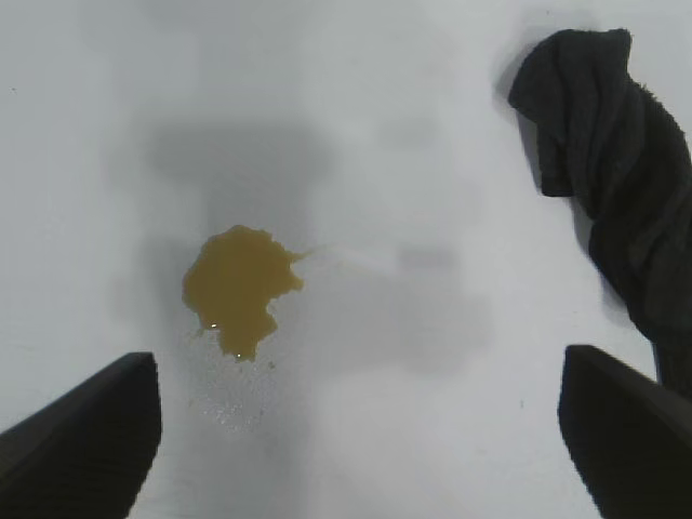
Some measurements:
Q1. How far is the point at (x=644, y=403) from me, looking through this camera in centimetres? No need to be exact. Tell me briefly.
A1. It's about 9 cm away.

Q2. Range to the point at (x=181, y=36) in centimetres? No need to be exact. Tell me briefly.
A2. Depth: 30 cm.

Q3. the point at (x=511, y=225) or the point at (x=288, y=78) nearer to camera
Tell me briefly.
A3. That's the point at (x=511, y=225).

